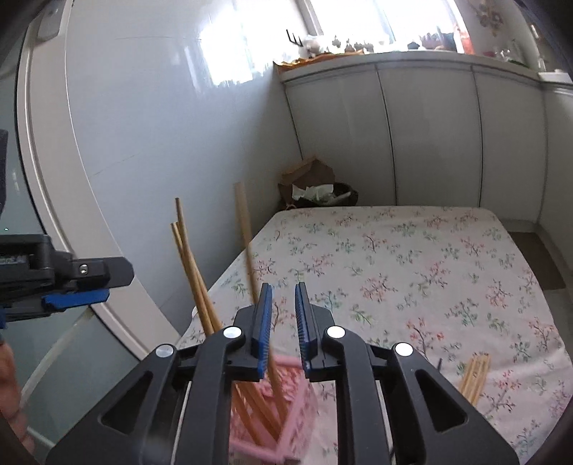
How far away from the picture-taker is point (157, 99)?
0.352 meters

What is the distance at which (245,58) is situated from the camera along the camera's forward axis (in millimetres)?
573

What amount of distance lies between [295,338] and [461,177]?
0.875 m

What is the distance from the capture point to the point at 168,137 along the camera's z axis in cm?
39.8

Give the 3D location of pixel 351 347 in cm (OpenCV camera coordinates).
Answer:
(2.2, 3.5, 6.1)

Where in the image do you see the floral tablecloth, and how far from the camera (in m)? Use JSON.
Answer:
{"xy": [412, 268], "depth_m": 0.306}

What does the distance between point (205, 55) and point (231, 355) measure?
2.257ft

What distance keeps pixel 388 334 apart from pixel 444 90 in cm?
84.6

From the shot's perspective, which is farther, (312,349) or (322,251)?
(322,251)

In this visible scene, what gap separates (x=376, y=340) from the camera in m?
0.228

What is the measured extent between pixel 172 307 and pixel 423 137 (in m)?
0.969

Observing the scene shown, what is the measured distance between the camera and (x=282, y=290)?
34.7 centimetres

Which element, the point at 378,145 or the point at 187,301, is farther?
the point at 378,145

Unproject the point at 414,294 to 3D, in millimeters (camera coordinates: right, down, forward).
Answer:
(186, 81, 266)

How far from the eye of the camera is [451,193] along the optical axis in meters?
0.701

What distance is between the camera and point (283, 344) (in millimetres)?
259

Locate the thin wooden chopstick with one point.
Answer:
(247, 243)

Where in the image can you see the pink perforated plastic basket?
(290, 399)

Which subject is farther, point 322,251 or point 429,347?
point 322,251

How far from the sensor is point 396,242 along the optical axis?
371mm
